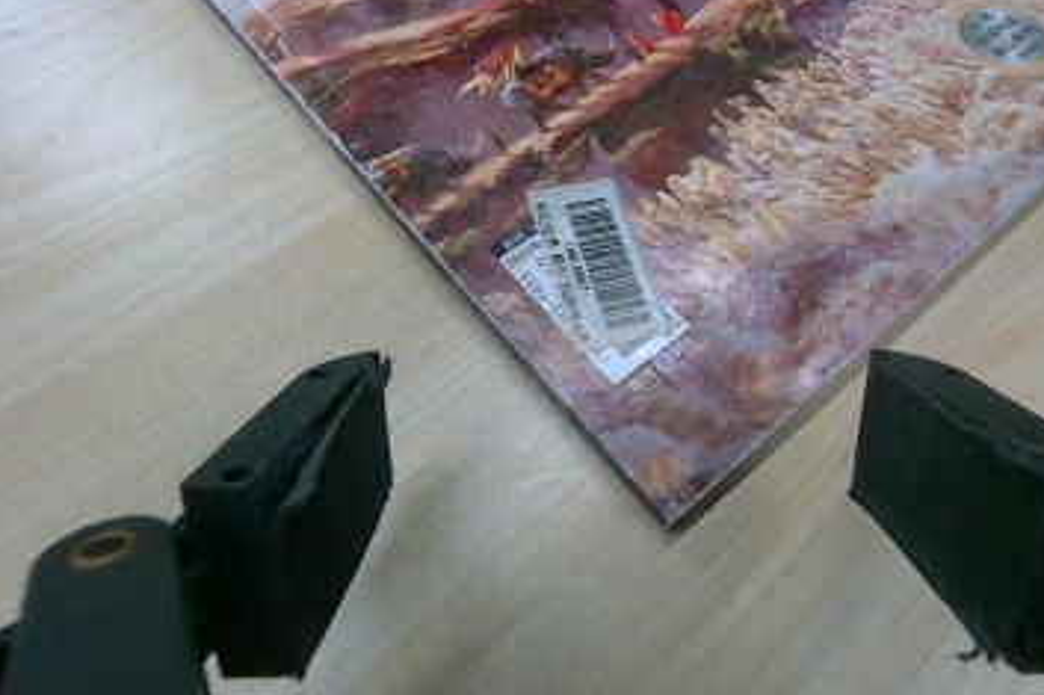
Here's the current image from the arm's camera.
In comparison with the round silver sticker at x=1007, y=36, is the barcode sticker at x=610, y=309 positioned left or right in the photo?
left
Is the barcode sticker at x=610, y=309 under 3 centimeters wide? (Y/N)
Y
which way does the round silver sticker at x=1007, y=36 need to move to get to the cover at x=696, y=170? left or right?
left
In the image, to move the cover at x=696, y=170 to the round silver sticker at x=1007, y=36, is the direction down or up?
up
Compared with the barcode sticker at x=610, y=309, is the cover at x=696, y=170 down or up in the picture?
up
